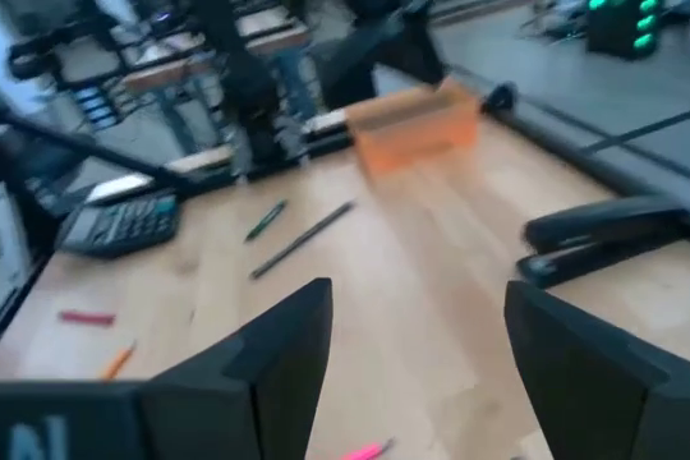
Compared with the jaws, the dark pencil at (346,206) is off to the left.
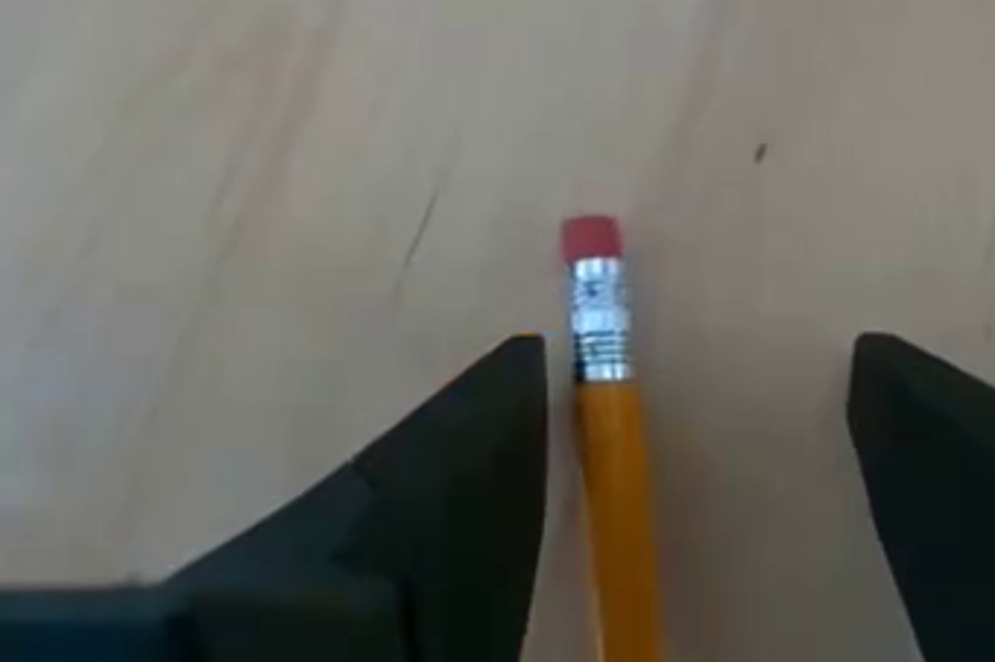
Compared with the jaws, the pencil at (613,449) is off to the left.
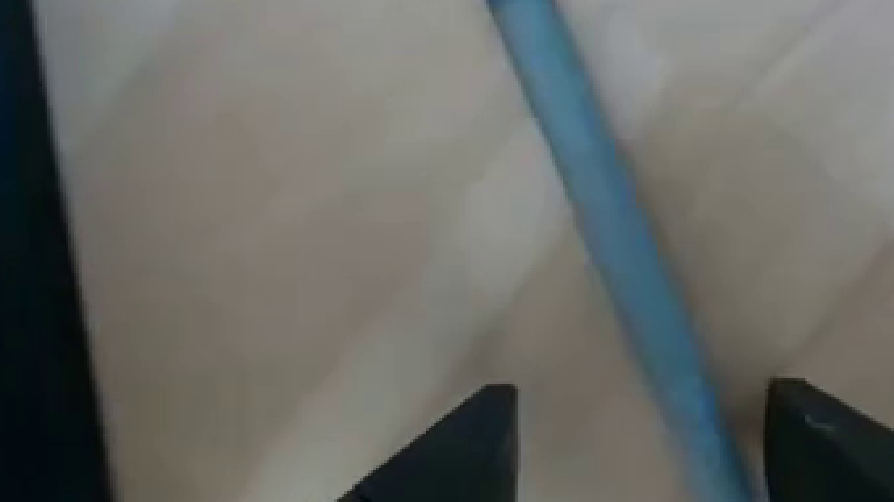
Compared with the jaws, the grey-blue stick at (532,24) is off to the left.
